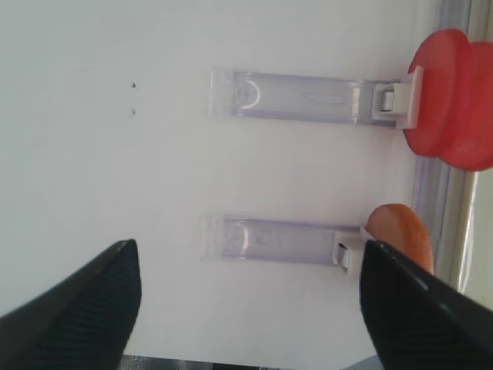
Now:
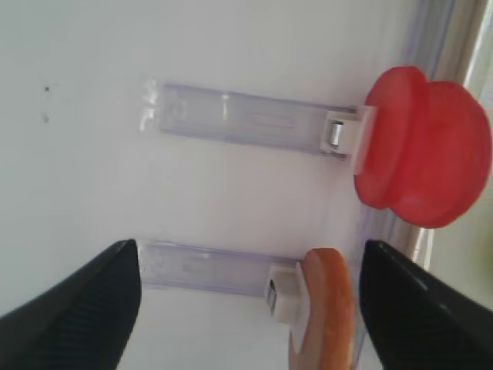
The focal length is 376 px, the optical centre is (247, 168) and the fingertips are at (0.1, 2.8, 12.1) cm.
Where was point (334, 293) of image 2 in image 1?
[409, 230]
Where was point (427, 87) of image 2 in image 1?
[469, 45]
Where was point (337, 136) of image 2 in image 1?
[388, 102]
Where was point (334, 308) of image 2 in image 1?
[411, 241]
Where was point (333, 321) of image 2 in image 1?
[412, 250]
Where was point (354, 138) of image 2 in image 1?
[407, 97]
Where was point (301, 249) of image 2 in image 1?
[363, 213]
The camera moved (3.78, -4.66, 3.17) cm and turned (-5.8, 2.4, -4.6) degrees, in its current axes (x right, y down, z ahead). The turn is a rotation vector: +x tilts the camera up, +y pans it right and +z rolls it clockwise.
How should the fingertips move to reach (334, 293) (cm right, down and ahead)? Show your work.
Same point in image 1: (409, 230)
Lens distortion: small
Without the rotation = (409, 230) rotated by (5.8, -2.4, 4.6) degrees = (385, 202)
Disparity in y = 202 − 293 = -91 px
Pixels from centre = 202 − 168 = 34 px
Depth = (focal length × move down − pixels from centre × move ahead) / disparity = (376 × (-4.66) − 34 × 3.17) / (-91) = (-1752.16 − 107.78) / (-91) = -1859.94 / (-91) = 20.4 cm
Right of the camera = (x − centre x) × depth / focal length = (334 − 247) × 20.4 / 376 = 4.7 cm
Down from the camera = (y − centre y) × depth / focal length = (293 − 168) × 20.4 / 376 = 6.8 cm
From the fingertips = (right, down, depth) − fingertips = (4.7, 6.8, 20.4) − (0.1, 2.8, 12.1) = (4.6, 4.0, 8.3) cm
Between the fingers? no
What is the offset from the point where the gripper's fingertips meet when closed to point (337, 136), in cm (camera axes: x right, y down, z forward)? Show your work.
Same point in image 1: (388, 102)
Lens distortion: small
Without the rotation = (388, 102) rotated by (5.8, -2.4, 4.6) degrees = (379, 74)
Disparity in y = 74 − 136 = -62 px
Pixels from centre = 74 − 168 = -94 px
Depth = (focal length × move down − pixels from centre × move ahead) / disparity = (376 × (-4.66) − (-94) × 3.17) / (-62) = (-1752.16 − (-297.98)) / (-62) = -1454.18 / (-62) = 23.5 cm
Right of the camera = (x − centre x) × depth / focal length = (337 − 247) × 23.5 / 376 = 5.6 cm
Down from the camera = (y − centre y) × depth / focal length = (136 − 168) × 23.5 / 376 = -2.0 cm
From the fingertips = (right, down, depth) − fingertips = (5.6, -2.0, 23.5) − (0.1, 2.8, 12.1) = (5.5, -4.8, 11.4) cm
Between the fingers? no
